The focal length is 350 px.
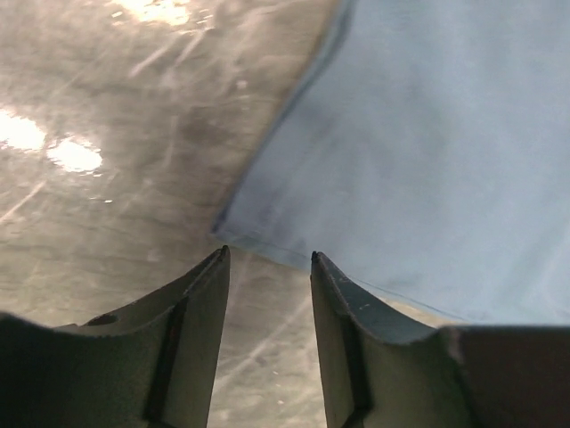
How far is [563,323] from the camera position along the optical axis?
0.958 ft

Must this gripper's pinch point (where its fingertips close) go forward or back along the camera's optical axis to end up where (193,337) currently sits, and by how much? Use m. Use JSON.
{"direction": "back", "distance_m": 0.061}

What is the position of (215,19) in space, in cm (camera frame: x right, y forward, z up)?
(-2.4, 12.2, 6.9)

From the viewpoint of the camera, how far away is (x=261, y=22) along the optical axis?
12.7 centimetres

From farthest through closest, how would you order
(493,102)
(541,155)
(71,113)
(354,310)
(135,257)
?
(541,155)
(493,102)
(135,257)
(71,113)
(354,310)

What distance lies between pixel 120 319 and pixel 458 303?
223mm

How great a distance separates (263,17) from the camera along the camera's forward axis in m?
0.13

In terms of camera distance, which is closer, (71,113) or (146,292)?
(71,113)

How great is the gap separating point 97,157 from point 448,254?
0.634 ft

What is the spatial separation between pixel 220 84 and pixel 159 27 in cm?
2.7

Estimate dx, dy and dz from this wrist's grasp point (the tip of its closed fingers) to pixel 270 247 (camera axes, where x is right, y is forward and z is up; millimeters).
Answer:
(0, 17, 3)

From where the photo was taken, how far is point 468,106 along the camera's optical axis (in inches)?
6.80

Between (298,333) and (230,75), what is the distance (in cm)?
13.7

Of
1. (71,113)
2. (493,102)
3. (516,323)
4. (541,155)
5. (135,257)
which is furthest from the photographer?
(516,323)

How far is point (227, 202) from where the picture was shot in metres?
0.15

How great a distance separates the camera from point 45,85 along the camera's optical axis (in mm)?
113

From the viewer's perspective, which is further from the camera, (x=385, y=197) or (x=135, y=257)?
(x=385, y=197)

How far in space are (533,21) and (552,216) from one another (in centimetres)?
12.8

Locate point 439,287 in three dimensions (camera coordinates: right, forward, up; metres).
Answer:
(0.099, 0.220, -0.045)

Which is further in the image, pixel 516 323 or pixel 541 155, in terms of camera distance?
pixel 516 323

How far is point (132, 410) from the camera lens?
6.1cm

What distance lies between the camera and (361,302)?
90 mm

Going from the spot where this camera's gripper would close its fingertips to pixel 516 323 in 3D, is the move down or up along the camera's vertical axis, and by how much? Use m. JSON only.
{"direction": "down", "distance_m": 0.065}

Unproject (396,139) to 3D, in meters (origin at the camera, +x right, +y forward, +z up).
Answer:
(0.054, 0.166, 0.037)

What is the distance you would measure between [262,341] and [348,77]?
138 mm

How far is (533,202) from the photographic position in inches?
8.59

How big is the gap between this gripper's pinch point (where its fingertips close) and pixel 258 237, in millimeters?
16
